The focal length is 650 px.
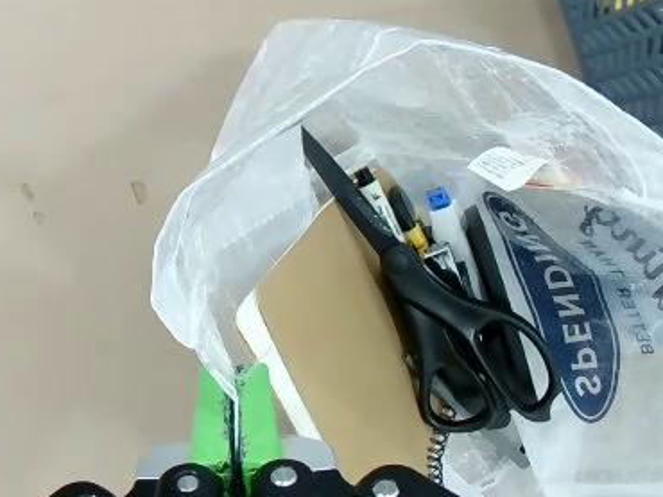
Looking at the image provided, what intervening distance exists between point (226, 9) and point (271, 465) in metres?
0.29

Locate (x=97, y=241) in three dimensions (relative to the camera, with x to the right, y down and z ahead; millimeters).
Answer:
(-121, -3, 324)

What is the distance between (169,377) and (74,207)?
0.342ft

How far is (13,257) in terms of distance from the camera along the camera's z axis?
1.017ft

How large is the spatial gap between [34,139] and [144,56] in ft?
0.24

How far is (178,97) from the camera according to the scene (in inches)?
13.12

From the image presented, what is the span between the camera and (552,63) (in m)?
0.40

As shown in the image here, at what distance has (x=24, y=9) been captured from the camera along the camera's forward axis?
0.30 meters

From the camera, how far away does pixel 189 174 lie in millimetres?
337

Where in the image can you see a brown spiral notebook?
[332,334]

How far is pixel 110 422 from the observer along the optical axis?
0.33m

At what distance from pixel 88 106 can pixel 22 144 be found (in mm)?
41

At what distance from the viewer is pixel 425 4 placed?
37.4cm

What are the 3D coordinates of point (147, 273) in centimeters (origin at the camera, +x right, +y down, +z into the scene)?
(-9.6, 1.3, 33.2)

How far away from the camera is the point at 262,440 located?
4.77 inches
